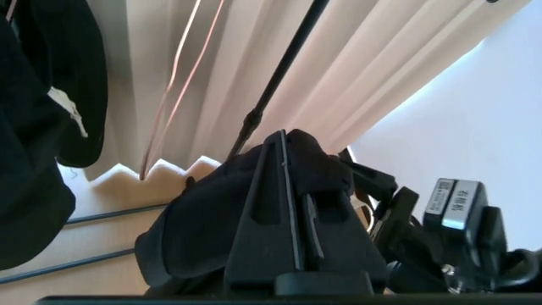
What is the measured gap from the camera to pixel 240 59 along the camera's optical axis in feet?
2.84

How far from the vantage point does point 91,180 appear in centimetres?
118.1

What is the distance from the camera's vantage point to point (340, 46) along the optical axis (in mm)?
856

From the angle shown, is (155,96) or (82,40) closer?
(82,40)

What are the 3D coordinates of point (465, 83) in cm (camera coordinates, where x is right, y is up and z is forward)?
(81.0, 29.1, 112.5)

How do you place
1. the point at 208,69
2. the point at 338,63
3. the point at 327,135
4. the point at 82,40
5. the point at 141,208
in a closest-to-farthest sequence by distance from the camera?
the point at 82,40 → the point at 208,69 → the point at 338,63 → the point at 141,208 → the point at 327,135

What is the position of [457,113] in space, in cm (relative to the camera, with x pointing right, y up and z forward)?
(80.4, 17.1, 116.4)

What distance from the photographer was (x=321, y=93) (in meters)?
1.07

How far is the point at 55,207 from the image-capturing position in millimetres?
477

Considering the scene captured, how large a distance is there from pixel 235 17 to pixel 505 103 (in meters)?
1.03

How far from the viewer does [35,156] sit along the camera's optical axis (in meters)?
0.35

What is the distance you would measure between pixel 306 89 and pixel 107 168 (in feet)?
2.83

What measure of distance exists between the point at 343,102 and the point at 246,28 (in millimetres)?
655

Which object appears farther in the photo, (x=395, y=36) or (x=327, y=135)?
(x=327, y=135)

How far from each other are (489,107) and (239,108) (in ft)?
3.18

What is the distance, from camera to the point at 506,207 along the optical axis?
41.17 inches

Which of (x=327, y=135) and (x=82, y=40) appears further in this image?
(x=327, y=135)

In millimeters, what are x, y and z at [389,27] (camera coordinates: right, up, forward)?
(378, 394, 852)

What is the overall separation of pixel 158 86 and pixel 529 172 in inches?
51.12

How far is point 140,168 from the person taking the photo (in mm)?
1140

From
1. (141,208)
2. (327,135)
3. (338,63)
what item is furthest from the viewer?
(327,135)

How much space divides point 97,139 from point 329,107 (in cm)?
89.6

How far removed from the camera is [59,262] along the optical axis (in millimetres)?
1009
